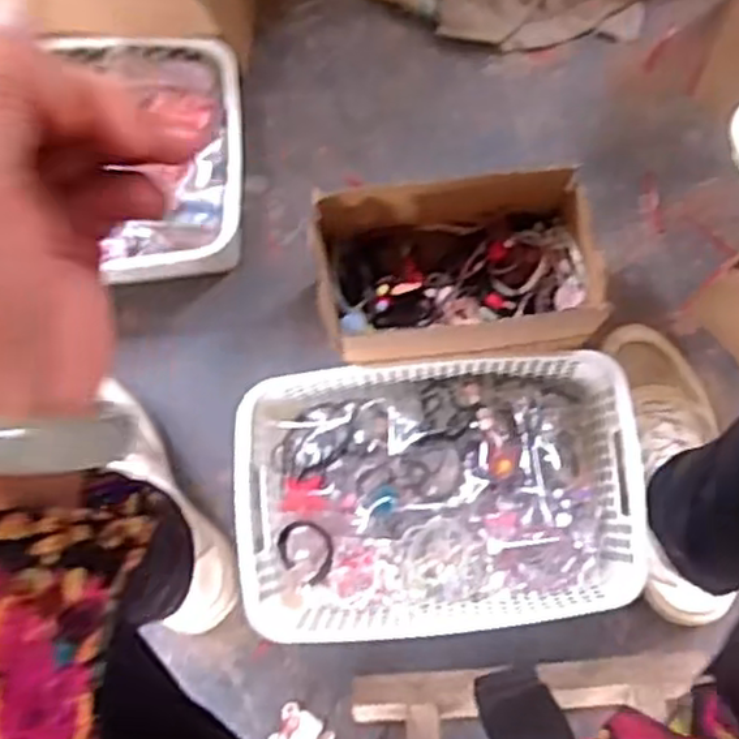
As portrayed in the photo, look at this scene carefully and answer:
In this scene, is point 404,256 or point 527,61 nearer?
point 404,256

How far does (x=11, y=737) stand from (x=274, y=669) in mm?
536

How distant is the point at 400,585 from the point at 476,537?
0.229 ft

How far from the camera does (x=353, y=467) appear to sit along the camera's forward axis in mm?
718

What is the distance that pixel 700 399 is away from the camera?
2.325 ft

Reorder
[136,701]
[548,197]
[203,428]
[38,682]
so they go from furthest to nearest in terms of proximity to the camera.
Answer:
[203,428] → [548,197] → [136,701] → [38,682]

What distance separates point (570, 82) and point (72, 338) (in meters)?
0.674

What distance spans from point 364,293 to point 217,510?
22.1 centimetres

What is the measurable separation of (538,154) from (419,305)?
223 millimetres

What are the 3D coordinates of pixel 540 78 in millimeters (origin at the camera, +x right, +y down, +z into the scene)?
(163, -277, 811)

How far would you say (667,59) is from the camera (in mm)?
791

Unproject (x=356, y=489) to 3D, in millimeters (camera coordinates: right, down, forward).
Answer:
(-8, 95, 717)

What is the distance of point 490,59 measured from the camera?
31.95 inches

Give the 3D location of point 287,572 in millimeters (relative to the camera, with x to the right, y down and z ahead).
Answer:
(-60, 156, 702)

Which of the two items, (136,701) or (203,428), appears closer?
(136,701)

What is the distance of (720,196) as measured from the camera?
760mm

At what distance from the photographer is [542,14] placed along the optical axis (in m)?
0.792

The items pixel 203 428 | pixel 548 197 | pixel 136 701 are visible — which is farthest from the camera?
pixel 203 428

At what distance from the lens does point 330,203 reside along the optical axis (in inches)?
24.39

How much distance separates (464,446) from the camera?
711 mm

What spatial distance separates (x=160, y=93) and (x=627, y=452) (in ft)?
1.542

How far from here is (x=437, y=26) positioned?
81.1 cm
